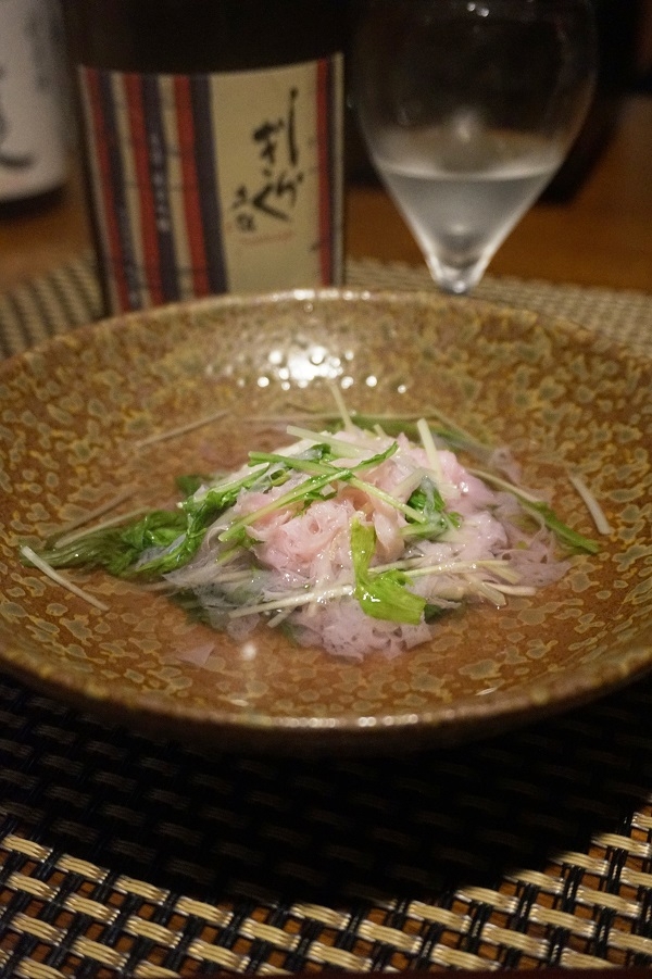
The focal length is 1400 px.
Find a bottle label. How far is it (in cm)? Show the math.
Pixel: (215, 179)
Edge pixels: (91, 192), (342, 163)
Size in the image = sqrt((342 - 91)^2 + (192 - 163)^2) = 253 px
Real size: about 7.4 cm
Depth = focal length * real size / size in the image = 1400 * 7.4 / 253 = 40.9 cm
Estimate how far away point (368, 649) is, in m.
0.290
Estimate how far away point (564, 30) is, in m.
0.402
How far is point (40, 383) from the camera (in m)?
0.353
